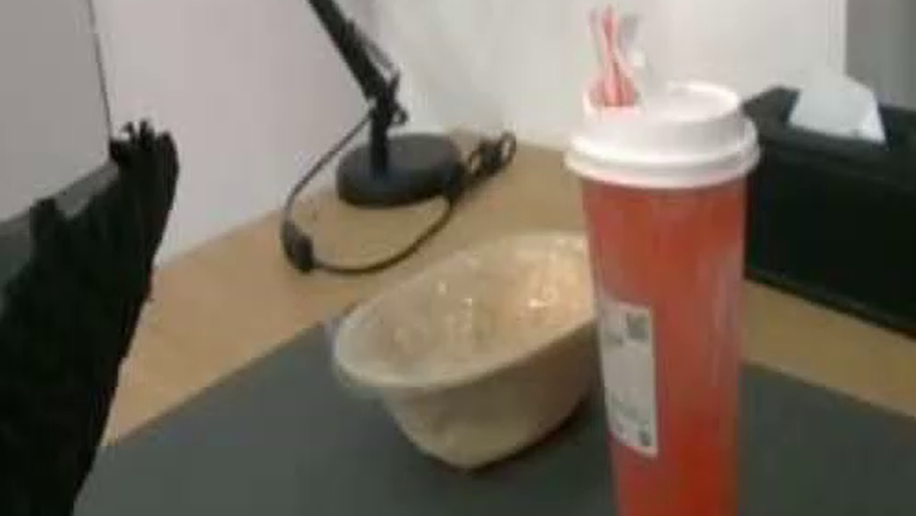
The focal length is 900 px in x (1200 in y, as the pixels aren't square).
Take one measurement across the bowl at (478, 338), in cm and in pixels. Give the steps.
Real span ≈ 13.3 cm
Edges: (436, 263), (535, 440)
Span in the image = sqrt((535 - 436)^2 + (440 - 263)^2) = 203 px
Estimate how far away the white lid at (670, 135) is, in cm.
40.5
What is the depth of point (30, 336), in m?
0.08
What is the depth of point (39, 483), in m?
0.09
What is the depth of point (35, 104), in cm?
120.7
